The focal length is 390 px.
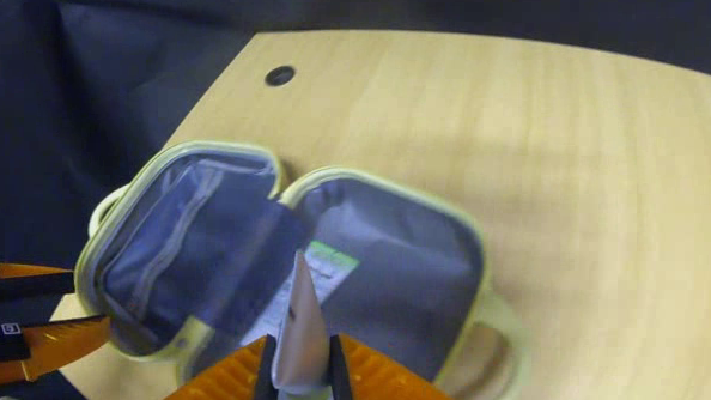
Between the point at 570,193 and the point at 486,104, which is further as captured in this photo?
the point at 486,104

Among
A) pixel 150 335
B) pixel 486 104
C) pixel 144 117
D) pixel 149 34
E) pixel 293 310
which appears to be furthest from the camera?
pixel 144 117

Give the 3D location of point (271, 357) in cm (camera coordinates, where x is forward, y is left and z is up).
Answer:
(12.8, 2.9, -6.6)

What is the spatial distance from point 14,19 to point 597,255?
0.927 meters

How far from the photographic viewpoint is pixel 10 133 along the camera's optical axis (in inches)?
22.81

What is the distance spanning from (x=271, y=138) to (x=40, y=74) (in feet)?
1.606

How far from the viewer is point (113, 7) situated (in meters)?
0.517

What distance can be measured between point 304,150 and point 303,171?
0.126 feet

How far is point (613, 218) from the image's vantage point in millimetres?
352

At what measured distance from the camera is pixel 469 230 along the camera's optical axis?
326mm

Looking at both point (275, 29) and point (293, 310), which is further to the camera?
point (275, 29)

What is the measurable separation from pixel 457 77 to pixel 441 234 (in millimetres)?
281

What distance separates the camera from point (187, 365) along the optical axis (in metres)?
0.308

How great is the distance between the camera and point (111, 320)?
355 millimetres

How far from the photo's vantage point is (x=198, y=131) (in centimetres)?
59.6

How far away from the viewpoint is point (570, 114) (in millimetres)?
430

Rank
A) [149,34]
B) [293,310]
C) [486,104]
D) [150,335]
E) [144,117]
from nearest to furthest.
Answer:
[293,310]
[150,335]
[486,104]
[149,34]
[144,117]

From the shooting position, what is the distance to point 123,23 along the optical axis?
543 millimetres

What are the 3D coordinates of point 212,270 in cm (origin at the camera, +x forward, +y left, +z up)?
(40.6, 15.9, -9.2)

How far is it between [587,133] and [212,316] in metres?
0.481

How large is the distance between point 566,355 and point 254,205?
1.264ft

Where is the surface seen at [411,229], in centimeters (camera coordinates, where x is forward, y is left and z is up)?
(38.2, -5.6, -3.4)

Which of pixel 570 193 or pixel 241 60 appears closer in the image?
pixel 570 193
